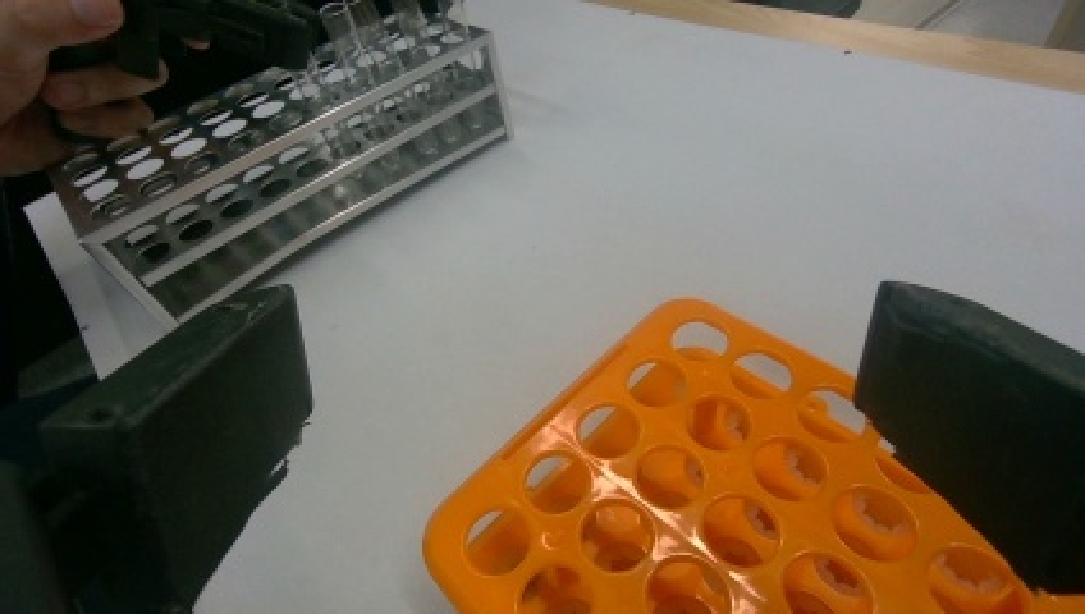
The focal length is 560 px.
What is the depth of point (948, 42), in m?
0.421
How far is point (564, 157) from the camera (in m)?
0.360
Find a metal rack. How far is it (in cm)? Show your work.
Position in the image: (269, 141)
Edge pixels: (101, 251), (488, 30)
Apparent size = √((488 - 101)² + (251 - 30)²) = 446 px
Real size ≈ 23.9 cm
Distance from the camera = focal length · real size / apparent size = 560 · 23.9 / 446 = 30.0 cm
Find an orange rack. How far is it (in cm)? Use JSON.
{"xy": [715, 487], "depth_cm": 14.9}
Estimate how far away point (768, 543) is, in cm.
13.9
